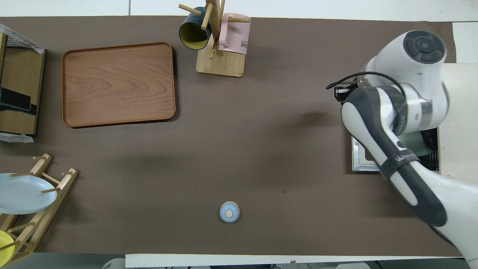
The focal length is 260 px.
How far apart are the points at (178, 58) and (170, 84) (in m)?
0.099
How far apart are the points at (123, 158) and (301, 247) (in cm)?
64.5
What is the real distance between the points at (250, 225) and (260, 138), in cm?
28.6
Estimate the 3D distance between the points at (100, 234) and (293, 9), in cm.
98.5
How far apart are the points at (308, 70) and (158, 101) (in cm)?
51.9
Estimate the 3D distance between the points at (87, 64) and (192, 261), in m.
0.745
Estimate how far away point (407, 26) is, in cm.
88.8
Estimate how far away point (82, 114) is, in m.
0.850
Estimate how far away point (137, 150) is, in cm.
84.4
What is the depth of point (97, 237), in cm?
81.5
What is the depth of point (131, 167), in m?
0.840
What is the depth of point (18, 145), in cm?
84.7
